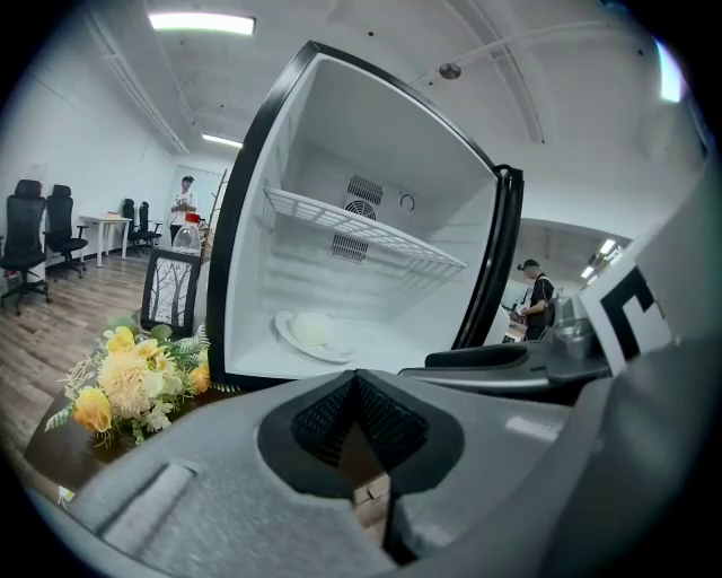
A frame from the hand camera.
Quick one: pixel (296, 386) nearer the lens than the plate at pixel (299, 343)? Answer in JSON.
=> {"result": true}
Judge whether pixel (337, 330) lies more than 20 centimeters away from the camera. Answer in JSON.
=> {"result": true}
